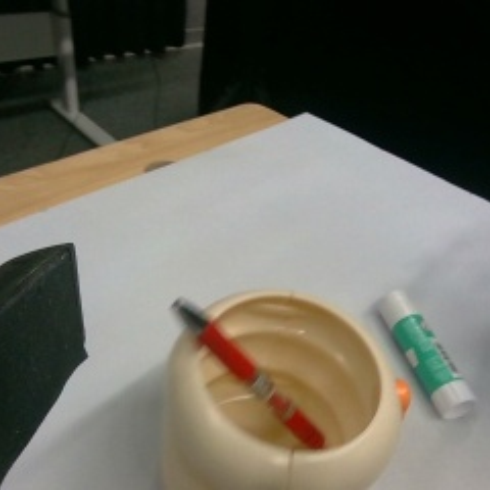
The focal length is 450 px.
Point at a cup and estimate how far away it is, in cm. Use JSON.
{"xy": [229, 446], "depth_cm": 16.0}
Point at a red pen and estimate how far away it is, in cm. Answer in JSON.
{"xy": [227, 352], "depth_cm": 18.5}
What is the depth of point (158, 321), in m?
0.32
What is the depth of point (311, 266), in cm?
39.0
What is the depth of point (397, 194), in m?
0.51
